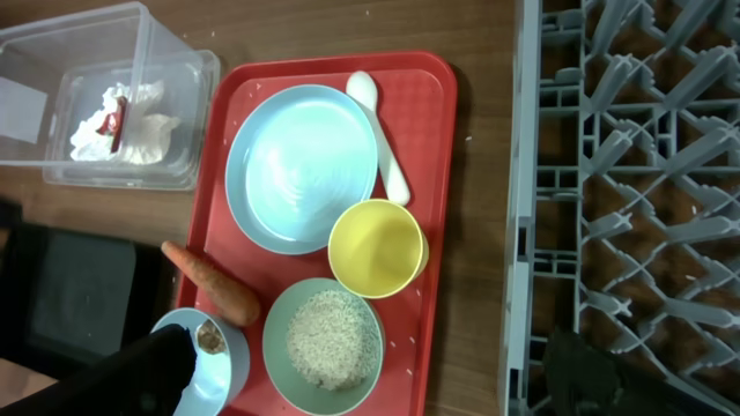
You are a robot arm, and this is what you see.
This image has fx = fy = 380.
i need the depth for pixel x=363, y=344 355 millimetres.
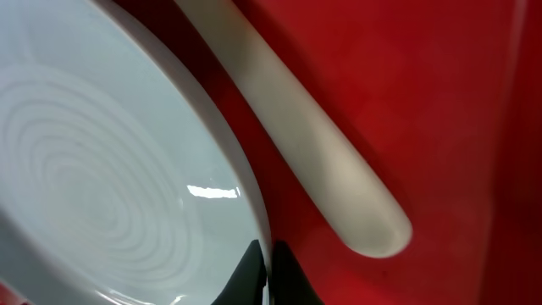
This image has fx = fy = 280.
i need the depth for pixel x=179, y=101 80 millimetres.
